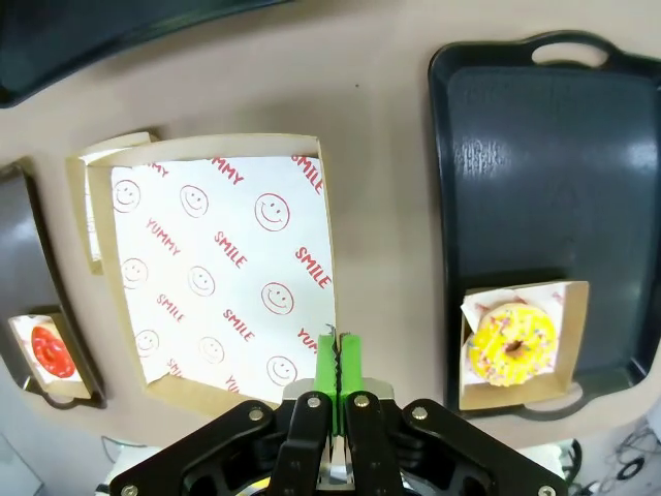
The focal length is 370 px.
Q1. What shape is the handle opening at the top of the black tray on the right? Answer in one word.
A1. Oval

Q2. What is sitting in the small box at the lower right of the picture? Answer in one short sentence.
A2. It is a yellow donut with sprinkles.

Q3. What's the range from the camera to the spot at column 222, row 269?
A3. 17.8 centimeters

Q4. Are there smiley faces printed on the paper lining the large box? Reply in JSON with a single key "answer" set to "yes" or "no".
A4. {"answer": "yes"}

